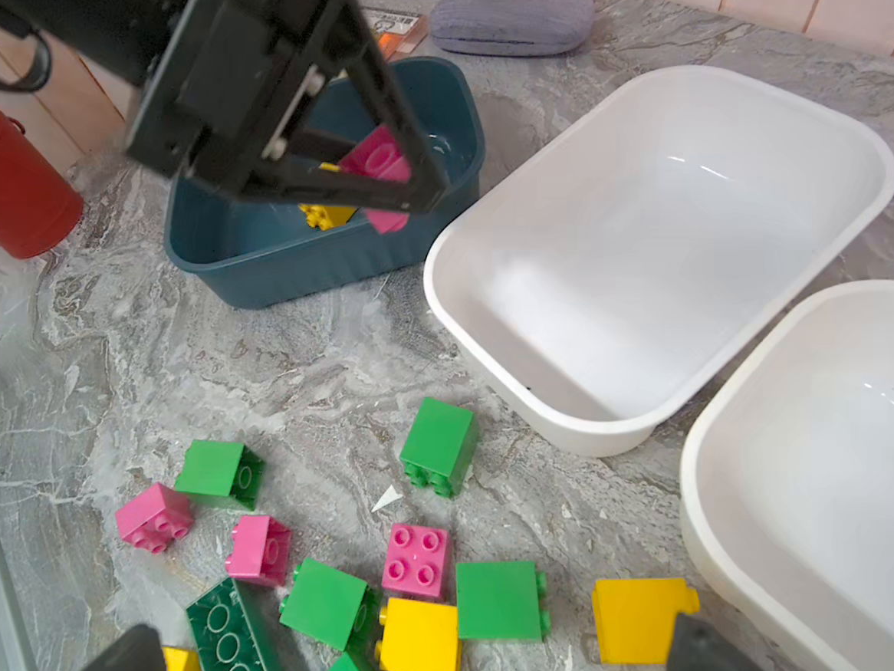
<question>The yellow lego at column 635, row 607 is the destination. Which way should the green lego at column 441, row 441 be pushed: left or right?</question>
<answer>right</answer>
<question>Toward the yellow lego at column 635, row 607 in the image: is the green lego at column 441, row 441 moved up or down?</question>
<answer>down</answer>
<question>moving the gripper 10 centimeters forward: do the fingertips end up short of the green lego at column 441, row 441?</question>
<answer>yes</answer>
